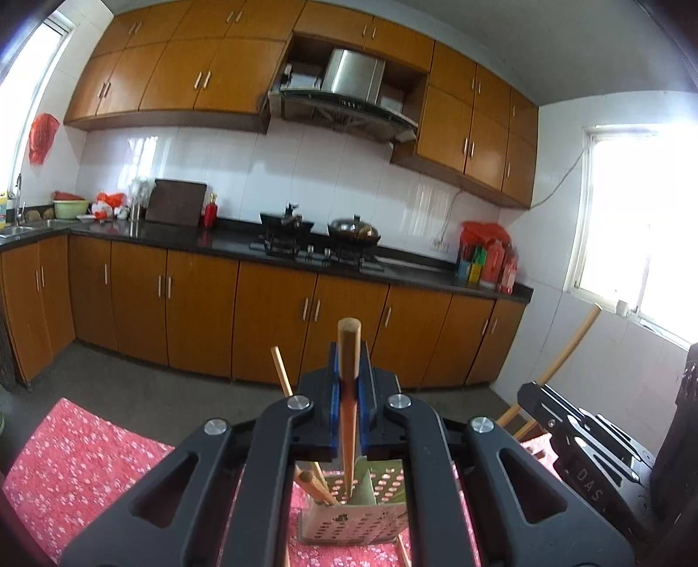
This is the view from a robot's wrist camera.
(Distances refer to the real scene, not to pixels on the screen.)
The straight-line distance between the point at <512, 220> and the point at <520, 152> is 58 cm.
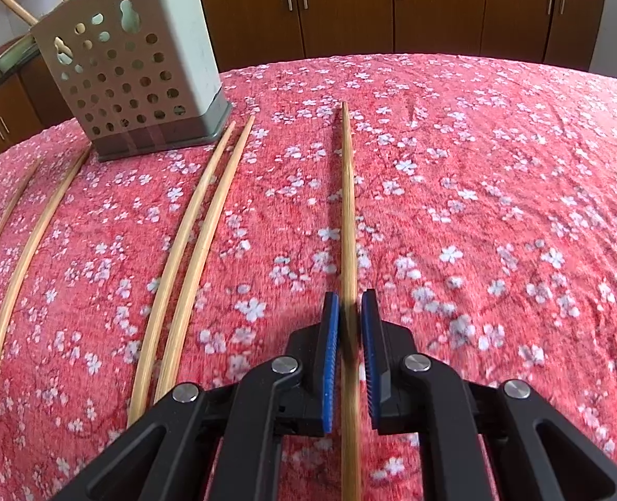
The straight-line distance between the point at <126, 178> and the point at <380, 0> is 121 cm.
